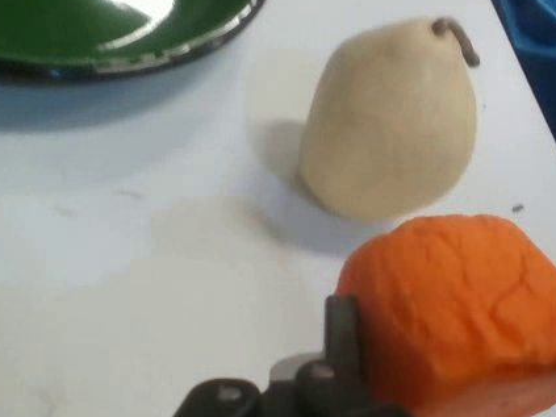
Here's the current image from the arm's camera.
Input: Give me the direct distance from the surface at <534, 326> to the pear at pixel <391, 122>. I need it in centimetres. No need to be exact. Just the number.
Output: 14
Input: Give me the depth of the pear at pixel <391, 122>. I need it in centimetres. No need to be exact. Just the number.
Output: 29
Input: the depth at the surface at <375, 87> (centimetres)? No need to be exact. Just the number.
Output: 29
